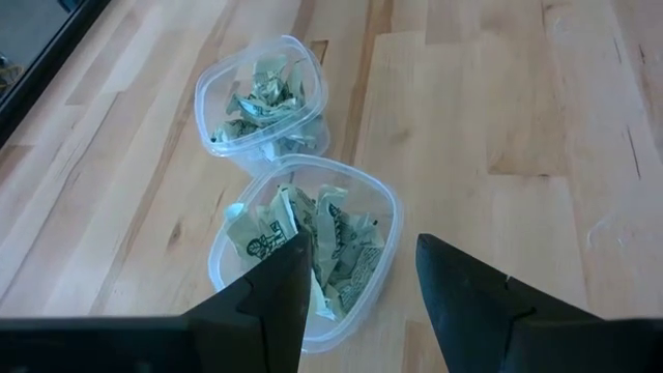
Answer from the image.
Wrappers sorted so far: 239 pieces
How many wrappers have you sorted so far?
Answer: I have sorted 239 pieces so far.
Determine whether the smaller tub at 261,95 or the bigger tub at 340,251 is closer to the camera.
Answer: The bigger tub
Can you tell if the point at 604,25 is more than 5.5 inches away from the camera? True or false?
Answer: True
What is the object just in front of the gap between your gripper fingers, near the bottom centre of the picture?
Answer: It is a clear plastic tub holding crumpled pale green printed wrappers.
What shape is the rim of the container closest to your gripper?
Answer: Its rim is a rounded, roughly triangular shape with soft corners.
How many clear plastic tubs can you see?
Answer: Two tubs.
I'm trying to figure out if the point at 190,19 or the point at 621,310 is closer to the camera. Which?
Answer: The point at 621,310
